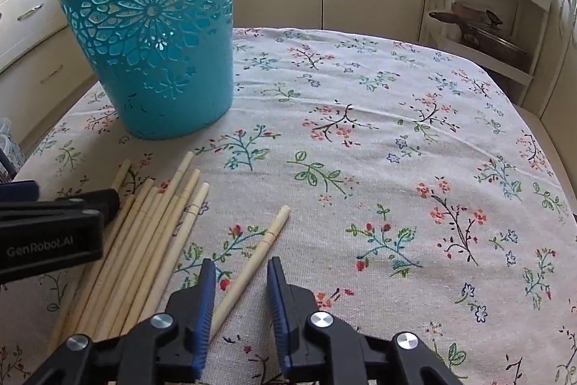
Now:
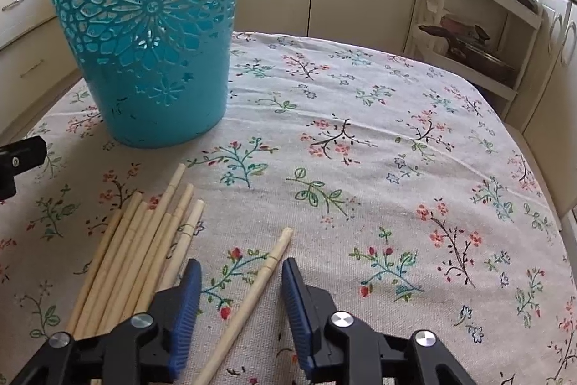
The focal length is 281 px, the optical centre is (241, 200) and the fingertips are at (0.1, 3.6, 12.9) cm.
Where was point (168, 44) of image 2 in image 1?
[170, 42]
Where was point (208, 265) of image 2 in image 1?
[210, 240]
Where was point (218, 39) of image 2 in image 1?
[217, 34]
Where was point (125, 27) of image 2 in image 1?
[129, 30]
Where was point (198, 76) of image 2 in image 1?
[201, 70]
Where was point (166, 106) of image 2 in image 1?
[173, 99]
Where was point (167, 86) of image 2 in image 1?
[172, 81]
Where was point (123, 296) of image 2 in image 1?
[131, 271]
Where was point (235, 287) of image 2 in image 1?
[234, 260]
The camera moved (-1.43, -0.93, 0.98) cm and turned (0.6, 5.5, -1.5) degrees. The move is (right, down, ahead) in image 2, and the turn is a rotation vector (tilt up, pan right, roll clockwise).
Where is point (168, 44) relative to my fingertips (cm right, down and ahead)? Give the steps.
Match in image 1: (170, 42)
Lens distortion: significant, but it mostly cancels in the depth
Corrected for the turn = (170, 42) rotated by (-0.6, -5.5, 1.5) degrees = (145, 39)
Shift in x = 145 - 168 = -23 px
Pixels from centre = 145 - 241 = -96 px
Depth = (focal length · move right - pixels from centre · move ahead) / shift = (281 · (-1.43) - (-96) · 0.98) / (-23) = (-401.83 - (-94.08)) / (-23) = -307.75 / (-23) = 13.4 cm
Right of the camera ≈ -4.1 cm
Down from the camera ≈ -8.6 cm
From the fingertips = (right, down, depth) - fingertips = (-4.1, -8.6, 13.4) - (0.1, 3.6, 12.9) = (-4.2, -12.2, 0.5) cm
Between the fingers? no
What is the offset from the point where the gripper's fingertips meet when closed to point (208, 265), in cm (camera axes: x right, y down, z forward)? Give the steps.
Match in image 1: (210, 240)
Lens distortion: small
Corrected for the turn = (210, 240) rotated by (-0.6, -5.5, 1.5) degrees = (181, 242)
Shift in x = 181 - 208 = -27 px
Pixels from centre = 181 - 241 = -60 px
Depth = (focal length · move right - pixels from centre · move ahead) / shift = (281 · (-1.43) - (-60) · 0.98) / (-27) = (-401.83 - (-58.8)) / (-27) = -343.03 / (-27) = 12.7 cm
Right of the camera = (x - centre x) · depth / focal length = (208 - 241) · 12.7 / 281 = -1.5 cm
Down from the camera = (y - centre y) · depth / focal length = (265 - 200) · 12.7 / 281 = 2.9 cm
From the fingertips = (right, down, depth) - fingertips = (-1.5, 2.9, 12.7) - (0.1, 3.6, 12.9) = (-1.6, -0.7, -0.2) cm
Between the fingers? yes
